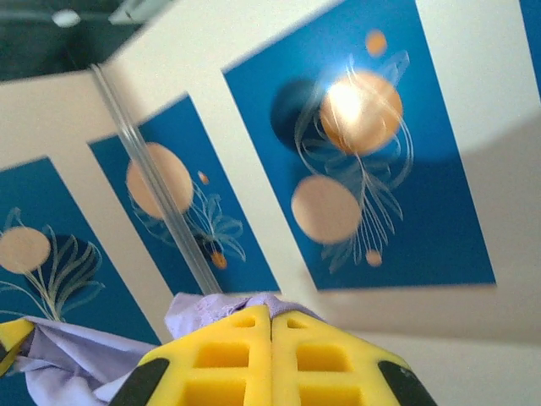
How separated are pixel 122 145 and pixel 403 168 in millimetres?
772

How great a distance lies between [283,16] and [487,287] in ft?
2.221

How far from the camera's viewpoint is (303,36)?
25.35 inches

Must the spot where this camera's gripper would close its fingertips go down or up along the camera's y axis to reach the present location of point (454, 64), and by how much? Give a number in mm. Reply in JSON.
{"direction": "up", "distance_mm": 261}

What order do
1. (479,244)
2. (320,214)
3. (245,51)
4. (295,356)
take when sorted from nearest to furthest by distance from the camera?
(295,356)
(479,244)
(245,51)
(320,214)

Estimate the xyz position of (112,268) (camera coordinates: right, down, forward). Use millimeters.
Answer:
(-422, 176, 888)

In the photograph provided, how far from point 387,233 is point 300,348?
2.315 ft

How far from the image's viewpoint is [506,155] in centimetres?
55.6

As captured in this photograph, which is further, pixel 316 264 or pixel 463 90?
pixel 316 264

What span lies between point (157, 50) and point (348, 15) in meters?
0.494

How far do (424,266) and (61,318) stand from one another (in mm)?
840

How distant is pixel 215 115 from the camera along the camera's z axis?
0.827 meters

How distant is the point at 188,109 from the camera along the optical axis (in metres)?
0.863

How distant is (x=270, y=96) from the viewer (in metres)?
0.732

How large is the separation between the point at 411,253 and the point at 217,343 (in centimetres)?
72.9

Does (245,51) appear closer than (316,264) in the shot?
Yes

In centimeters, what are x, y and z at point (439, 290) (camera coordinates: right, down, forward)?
(37.3, 19.2, 72.3)

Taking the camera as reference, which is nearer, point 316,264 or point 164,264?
point 316,264

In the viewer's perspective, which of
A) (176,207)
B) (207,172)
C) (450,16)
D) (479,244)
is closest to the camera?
(450,16)

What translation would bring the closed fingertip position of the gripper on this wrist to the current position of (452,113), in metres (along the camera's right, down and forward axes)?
(0.317, -0.188, 0.478)

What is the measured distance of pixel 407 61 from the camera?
1.878 ft

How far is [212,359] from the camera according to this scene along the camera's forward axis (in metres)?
0.073

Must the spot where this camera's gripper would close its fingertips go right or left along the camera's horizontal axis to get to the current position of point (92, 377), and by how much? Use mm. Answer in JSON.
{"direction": "left", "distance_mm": 196}

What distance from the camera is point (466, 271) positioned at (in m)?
0.676

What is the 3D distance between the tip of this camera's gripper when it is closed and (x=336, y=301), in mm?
844

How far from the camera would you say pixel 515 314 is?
2.169 feet

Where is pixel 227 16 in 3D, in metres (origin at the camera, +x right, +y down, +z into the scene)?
(-0.088, -0.399, 0.706)
